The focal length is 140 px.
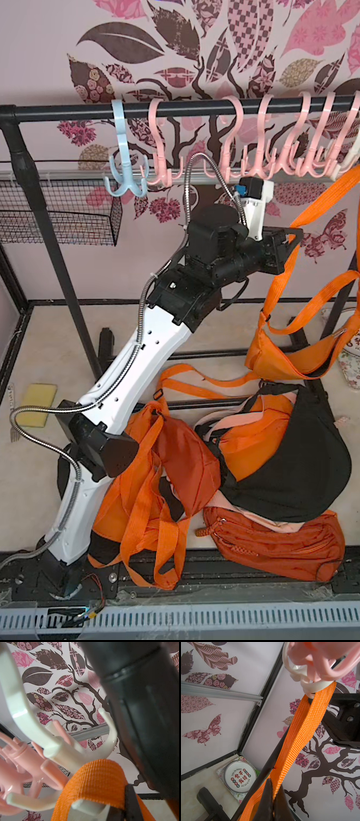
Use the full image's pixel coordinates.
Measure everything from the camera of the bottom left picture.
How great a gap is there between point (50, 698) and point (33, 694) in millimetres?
74

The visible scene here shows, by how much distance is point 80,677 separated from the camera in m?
0.46

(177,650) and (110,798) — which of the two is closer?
(110,798)

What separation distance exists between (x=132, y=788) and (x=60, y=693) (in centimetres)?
50.1

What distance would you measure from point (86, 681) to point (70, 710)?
0.15 meters

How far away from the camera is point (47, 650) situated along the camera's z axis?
451mm

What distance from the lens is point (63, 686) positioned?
0.52 meters

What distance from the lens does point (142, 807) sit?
95 mm

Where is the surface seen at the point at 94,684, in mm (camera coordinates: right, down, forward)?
(20, -144, 458)

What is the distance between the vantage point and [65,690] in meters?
0.53

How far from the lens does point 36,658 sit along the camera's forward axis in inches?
19.27

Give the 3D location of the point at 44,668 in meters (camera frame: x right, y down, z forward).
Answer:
(-0.144, -0.200, 0.502)

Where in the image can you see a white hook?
[86, 807]

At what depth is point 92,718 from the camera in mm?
568

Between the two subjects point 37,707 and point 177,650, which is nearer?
point 177,650

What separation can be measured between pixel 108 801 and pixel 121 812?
0.42 inches

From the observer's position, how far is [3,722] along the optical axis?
835 millimetres
